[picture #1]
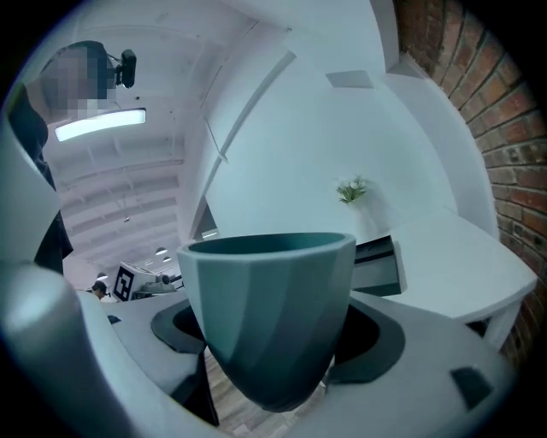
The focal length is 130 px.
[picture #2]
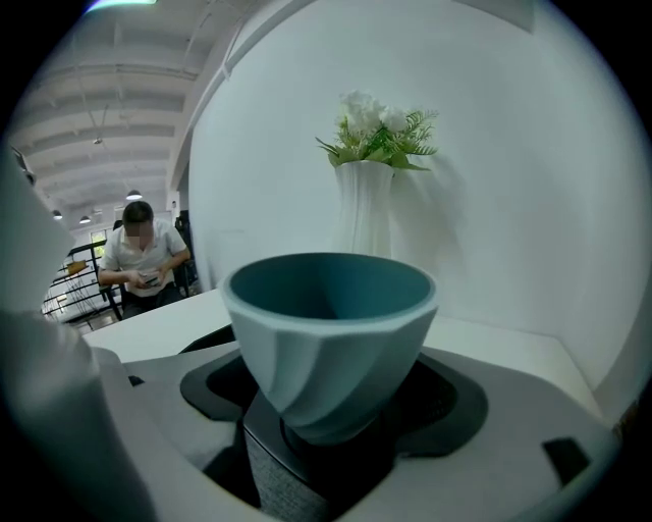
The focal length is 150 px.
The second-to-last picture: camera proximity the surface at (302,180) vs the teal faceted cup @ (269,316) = The teal faceted cup @ (269,316)
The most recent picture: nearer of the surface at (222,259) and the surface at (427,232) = The surface at (427,232)
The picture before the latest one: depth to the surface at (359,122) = 20.2 inches
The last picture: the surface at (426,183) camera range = 8.8 inches
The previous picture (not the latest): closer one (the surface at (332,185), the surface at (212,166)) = The surface at (332,185)
